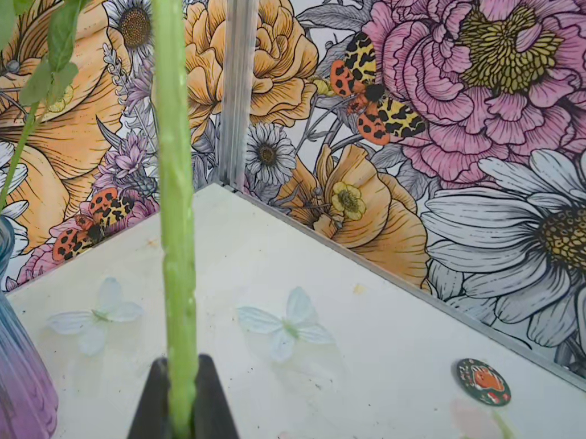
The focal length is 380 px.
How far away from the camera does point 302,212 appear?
765mm

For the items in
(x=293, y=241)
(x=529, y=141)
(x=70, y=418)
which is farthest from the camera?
(x=293, y=241)

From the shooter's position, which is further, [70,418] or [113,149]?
[113,149]

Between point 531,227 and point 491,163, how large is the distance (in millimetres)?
84

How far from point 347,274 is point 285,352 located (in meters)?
0.168

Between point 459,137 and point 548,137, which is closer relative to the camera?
point 548,137

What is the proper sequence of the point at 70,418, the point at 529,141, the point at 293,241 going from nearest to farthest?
the point at 70,418
the point at 529,141
the point at 293,241

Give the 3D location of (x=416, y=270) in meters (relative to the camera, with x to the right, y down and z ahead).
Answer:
(0.177, 0.068, 0.689)

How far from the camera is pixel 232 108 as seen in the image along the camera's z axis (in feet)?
2.353

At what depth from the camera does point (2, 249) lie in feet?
0.782

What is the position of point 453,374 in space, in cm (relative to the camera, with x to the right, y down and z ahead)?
(16.6, 15.6, 52.4)

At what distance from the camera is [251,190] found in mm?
815

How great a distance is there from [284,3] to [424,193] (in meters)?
0.344

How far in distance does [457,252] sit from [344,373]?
0.842 ft

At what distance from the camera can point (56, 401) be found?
0.353m

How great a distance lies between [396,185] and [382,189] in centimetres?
2.2

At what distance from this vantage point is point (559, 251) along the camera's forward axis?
0.574m

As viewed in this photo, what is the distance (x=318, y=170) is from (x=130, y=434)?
25.58 inches

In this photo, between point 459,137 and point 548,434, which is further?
point 459,137

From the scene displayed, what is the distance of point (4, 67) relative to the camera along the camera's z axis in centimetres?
35.6

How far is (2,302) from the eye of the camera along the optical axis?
264 mm

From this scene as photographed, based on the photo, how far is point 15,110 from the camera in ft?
1.268

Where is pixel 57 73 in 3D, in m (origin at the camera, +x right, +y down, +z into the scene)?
(-0.170, -0.099, 0.239)
